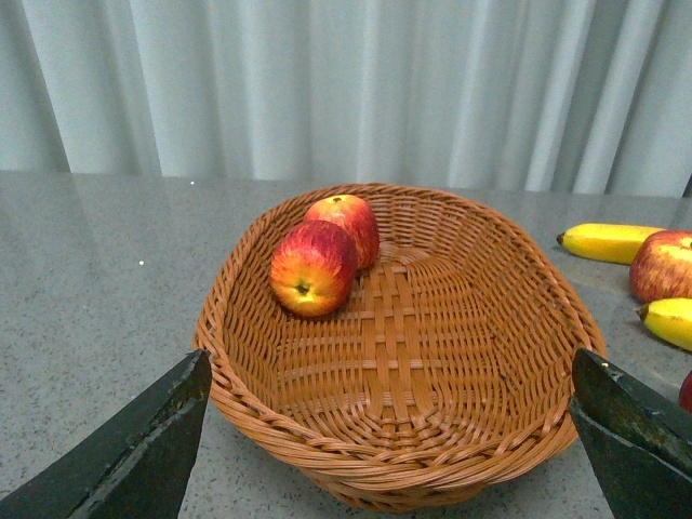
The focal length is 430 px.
### In this frame rotated by 180 degrees, is the banana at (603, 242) to the left or right of the apple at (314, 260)? Answer in JSON.
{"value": "left"}

### Keeping the apple visible while masking the banana, from which side of the image should a card slide in: left or right? Answer in JSON.
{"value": "right"}

